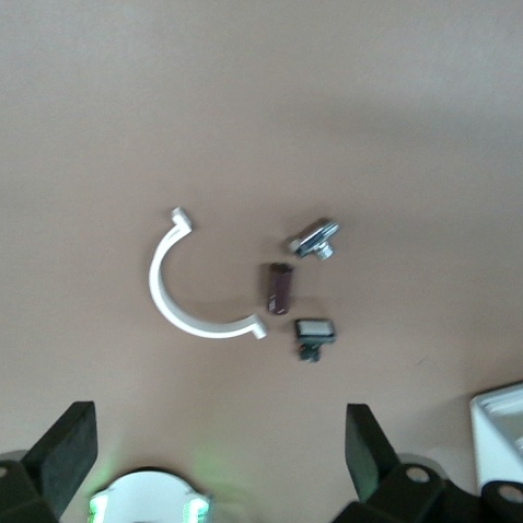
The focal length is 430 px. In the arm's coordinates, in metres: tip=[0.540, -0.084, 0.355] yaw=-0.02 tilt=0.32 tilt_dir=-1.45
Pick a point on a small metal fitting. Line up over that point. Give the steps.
Small metal fitting: at (313, 240)
Going straight down, the gripper lands at: (223, 197)
Offset right in the image ≈ 0.106 m
Offset up in the image ≈ -0.051 m
Image right, in the arm's axes = (cos(yaw), sin(yaw)) = (cos(-0.02), sin(-0.02)) = (1.000, -0.020)
Image up, in the arm's axes = (-sin(yaw), cos(yaw)) = (0.020, 1.000)
Move = offset right × image right + offset up × image up = 0.106 × (1.000, -0.020) + (-0.051) × (0.020, 1.000) = (0.105, -0.053) m
Goal = tip + move = (0.540, -0.084) + (0.105, -0.053) = (0.645, -0.137) m
Distance to move = √(0.105² + (-0.053)²) = 0.118 m
Lined up to begin with (within 0.02 m)? 0.118 ≥ 0.02, so no
